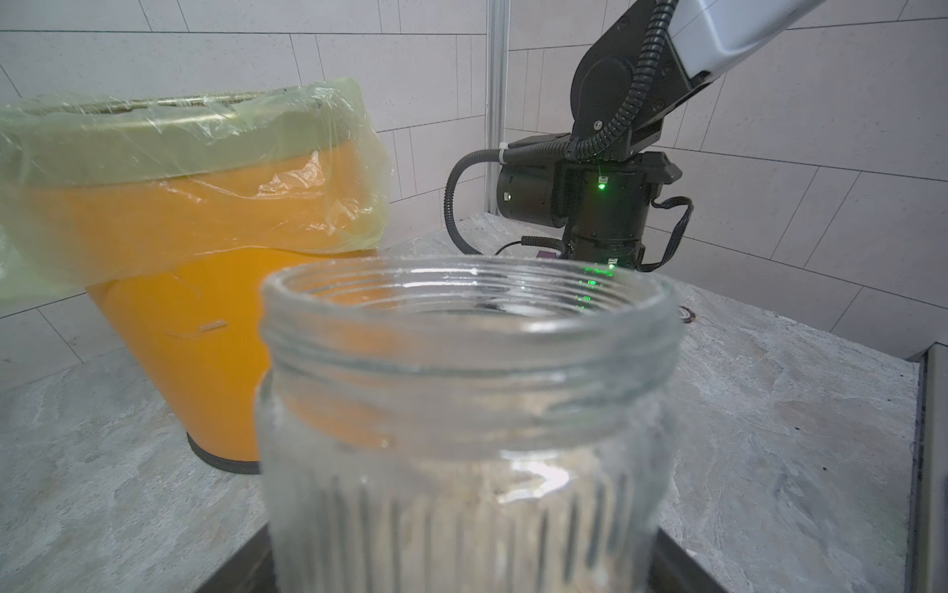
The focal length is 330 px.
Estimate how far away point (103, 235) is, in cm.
17.5
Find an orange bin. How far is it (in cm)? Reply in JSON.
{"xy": [173, 245], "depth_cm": 18.5}
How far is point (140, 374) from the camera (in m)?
0.409
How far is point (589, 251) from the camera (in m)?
0.279
